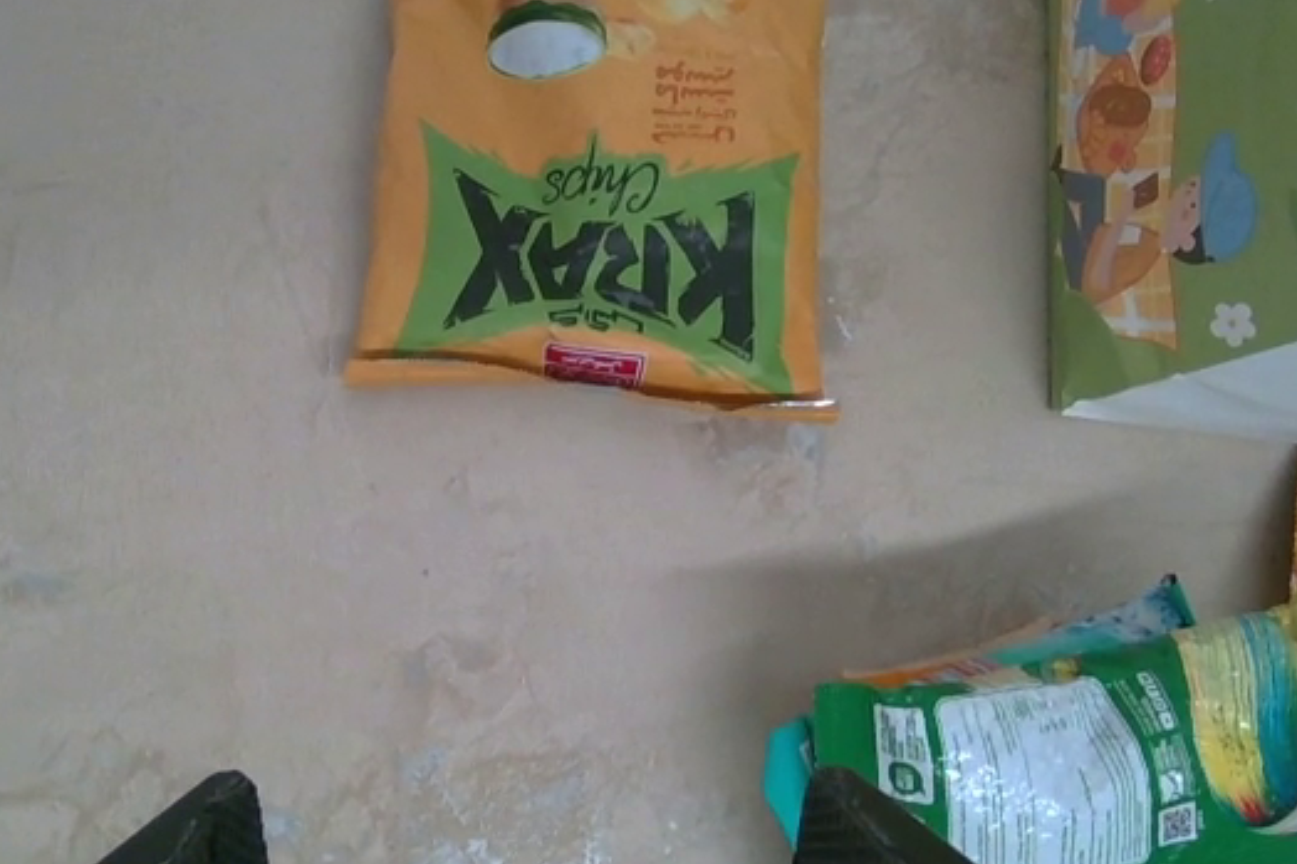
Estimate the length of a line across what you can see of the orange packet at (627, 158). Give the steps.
Real size ≈ 14.3 cm
Opposite edges: (383, 139), (815, 174)
Apparent size = √((815 − 383)² + (174 − 139)²) = 433 px
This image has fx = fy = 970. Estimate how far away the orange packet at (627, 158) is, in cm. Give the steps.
Depth = focal length × real size ÷ apparent size = 970 × 14.3 ÷ 433 = 32.0 cm
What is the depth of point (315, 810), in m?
0.30
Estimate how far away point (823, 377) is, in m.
0.33
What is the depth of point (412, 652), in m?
0.32
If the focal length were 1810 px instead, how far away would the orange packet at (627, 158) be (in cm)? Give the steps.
Depth = focal length × real size ÷ apparent size = 1810 × 14.3 ÷ 433 = 59.8 cm
